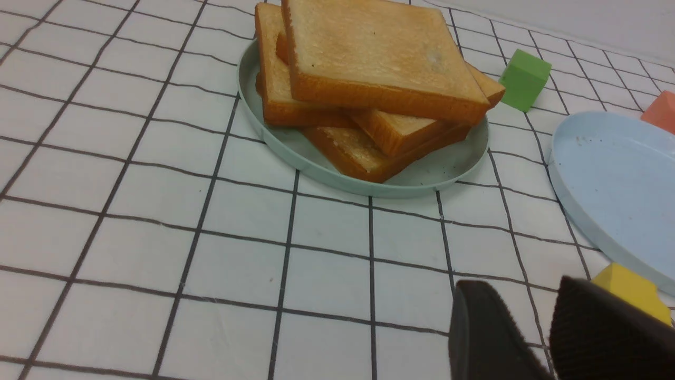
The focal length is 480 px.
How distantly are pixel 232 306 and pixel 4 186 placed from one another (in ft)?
0.424

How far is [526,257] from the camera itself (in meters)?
0.298

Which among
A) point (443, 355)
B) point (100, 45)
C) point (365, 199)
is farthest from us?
point (100, 45)

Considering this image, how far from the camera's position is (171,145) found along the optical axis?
0.283m

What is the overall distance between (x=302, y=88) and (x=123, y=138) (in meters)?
0.111

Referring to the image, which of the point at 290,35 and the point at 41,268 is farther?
the point at 290,35

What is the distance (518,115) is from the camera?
41.0 centimetres

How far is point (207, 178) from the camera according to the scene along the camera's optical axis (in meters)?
0.273

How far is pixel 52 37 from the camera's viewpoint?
0.322 meters

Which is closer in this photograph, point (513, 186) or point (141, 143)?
point (141, 143)

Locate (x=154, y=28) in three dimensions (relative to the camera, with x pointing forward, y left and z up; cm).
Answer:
(35.9, 13.9, 12.6)

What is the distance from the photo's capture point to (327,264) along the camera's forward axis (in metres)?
0.255

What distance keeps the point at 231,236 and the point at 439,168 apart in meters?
0.154

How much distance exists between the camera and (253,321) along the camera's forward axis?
0.731 feet

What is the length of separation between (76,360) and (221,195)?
10.8 centimetres

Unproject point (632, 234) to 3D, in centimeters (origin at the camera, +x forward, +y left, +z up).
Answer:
(33.8, -20.6, -2.7)

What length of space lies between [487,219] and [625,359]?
22.7cm

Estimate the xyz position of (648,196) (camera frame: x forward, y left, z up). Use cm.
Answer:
(37.4, -24.2, 0.0)

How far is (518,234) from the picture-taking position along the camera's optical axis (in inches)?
12.20

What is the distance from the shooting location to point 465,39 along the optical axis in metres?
0.484

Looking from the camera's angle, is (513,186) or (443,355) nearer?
(443,355)

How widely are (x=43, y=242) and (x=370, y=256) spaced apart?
161mm

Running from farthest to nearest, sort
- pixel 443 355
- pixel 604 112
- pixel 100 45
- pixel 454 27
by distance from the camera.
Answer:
1. pixel 454 27
2. pixel 604 112
3. pixel 100 45
4. pixel 443 355
